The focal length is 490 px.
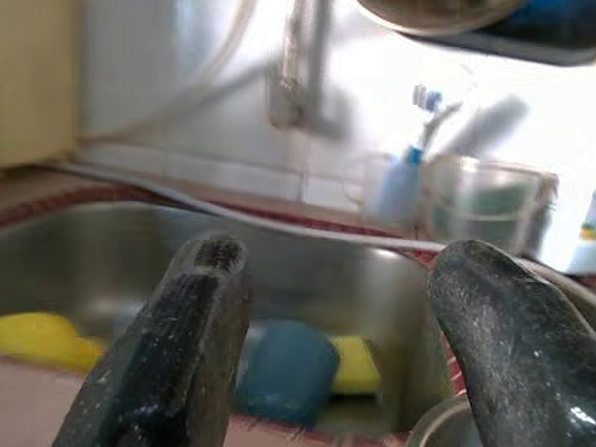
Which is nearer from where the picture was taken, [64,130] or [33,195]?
[33,195]

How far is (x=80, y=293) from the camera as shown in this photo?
534mm

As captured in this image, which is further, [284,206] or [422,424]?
[284,206]

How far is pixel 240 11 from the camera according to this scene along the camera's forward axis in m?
0.564

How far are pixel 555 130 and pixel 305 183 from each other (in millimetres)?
283

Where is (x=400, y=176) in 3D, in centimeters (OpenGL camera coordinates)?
(10.9, 5.0, -51.2)

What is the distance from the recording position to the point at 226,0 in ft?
1.851

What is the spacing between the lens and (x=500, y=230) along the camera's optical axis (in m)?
0.456

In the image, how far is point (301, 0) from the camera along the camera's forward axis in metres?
0.529

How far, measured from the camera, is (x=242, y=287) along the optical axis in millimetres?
92

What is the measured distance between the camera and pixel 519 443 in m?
0.067

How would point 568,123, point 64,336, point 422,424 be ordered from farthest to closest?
point 568,123 → point 64,336 → point 422,424

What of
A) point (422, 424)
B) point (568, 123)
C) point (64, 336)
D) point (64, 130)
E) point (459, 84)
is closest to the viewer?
point (422, 424)

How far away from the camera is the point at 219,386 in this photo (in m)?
0.074

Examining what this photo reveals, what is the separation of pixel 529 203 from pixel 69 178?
1.636ft

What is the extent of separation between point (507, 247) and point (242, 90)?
0.349 metres

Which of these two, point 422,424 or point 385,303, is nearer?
point 422,424

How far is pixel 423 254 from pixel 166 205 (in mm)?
289

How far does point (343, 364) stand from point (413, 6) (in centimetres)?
36.6

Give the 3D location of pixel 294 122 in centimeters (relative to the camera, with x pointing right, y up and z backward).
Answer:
(-0.4, 11.7, -55.8)

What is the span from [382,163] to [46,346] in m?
0.354

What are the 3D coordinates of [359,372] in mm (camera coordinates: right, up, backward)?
(62, -150, -487)

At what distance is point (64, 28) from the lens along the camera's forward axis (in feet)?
1.851
